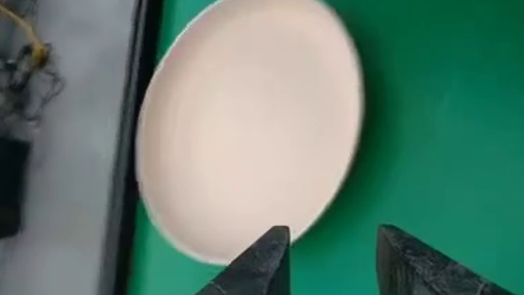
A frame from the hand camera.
You're trying to reach the cream plate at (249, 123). Move left or right?
Answer:
left
What advance is still needed to bring the fingertips level with the cream plate?
Answer:
~23.2 cm
